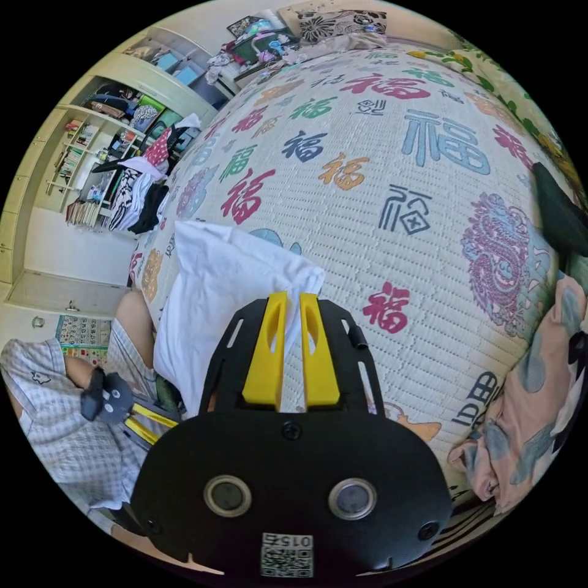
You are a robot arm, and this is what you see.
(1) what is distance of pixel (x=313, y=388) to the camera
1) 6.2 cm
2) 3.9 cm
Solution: 1) 6.2 cm
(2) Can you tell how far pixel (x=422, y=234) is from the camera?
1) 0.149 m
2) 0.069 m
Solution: 1) 0.149 m
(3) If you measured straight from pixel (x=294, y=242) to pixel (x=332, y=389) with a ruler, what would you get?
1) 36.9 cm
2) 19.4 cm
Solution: 2) 19.4 cm
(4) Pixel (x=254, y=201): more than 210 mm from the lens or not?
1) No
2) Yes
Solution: 2) Yes
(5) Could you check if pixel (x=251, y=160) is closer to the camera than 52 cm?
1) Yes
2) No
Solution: 1) Yes
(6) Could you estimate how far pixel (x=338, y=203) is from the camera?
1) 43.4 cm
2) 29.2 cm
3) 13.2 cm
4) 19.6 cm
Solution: 4) 19.6 cm
